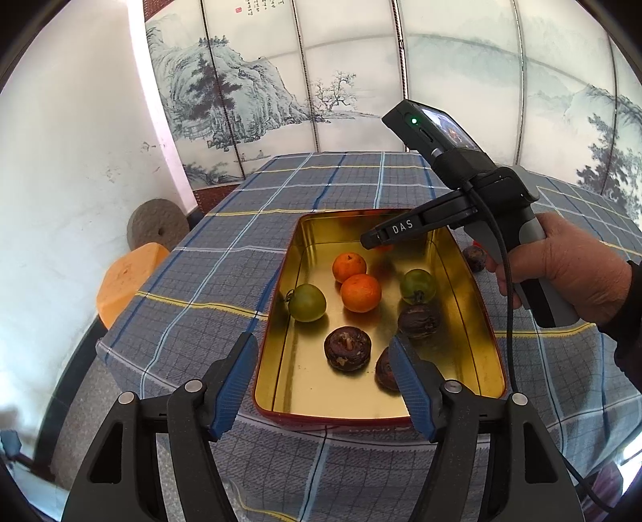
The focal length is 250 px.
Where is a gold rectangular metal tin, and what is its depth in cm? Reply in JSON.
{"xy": [297, 386], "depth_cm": 19.5}
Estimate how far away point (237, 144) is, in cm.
124.0
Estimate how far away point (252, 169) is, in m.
1.346
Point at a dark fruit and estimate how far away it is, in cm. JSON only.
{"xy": [348, 345], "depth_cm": 19.1}
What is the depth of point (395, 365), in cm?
10.3
